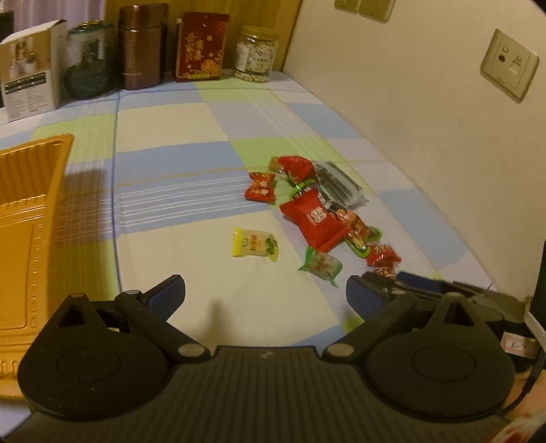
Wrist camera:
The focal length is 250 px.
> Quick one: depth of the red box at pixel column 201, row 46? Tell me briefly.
Looks like 0.454 meters.
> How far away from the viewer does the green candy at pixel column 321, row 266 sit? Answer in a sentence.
I'd say 0.234 meters.
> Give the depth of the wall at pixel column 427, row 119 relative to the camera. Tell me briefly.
Looks like 0.357 meters.
